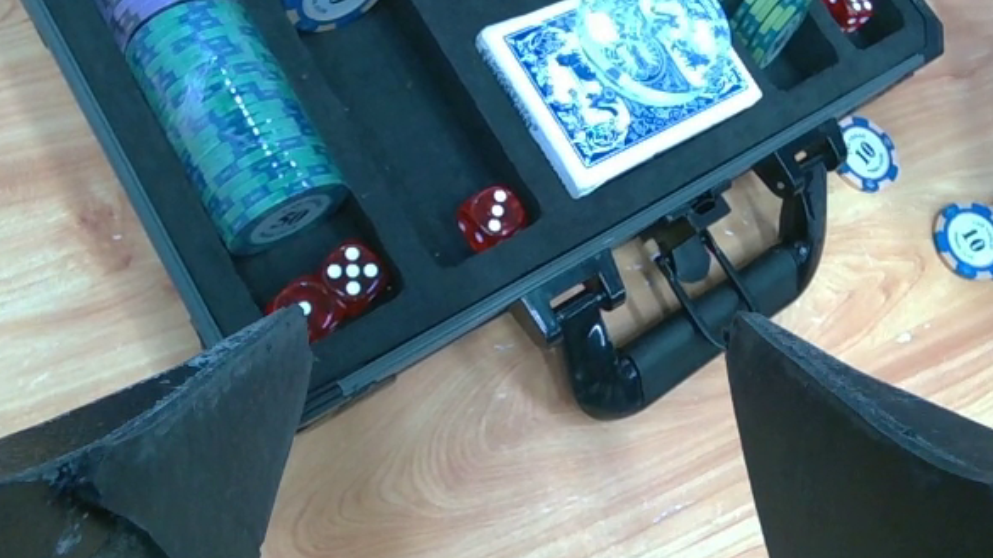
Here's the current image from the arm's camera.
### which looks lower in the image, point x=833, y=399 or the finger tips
Point x=833, y=399

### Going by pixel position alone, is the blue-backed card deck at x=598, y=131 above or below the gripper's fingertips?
Above

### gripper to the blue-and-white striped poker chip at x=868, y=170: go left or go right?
Right

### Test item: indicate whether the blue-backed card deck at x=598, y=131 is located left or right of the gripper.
Right

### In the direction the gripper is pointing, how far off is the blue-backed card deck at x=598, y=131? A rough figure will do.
105 millimetres

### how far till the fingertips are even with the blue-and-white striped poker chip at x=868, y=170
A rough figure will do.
170 millimetres

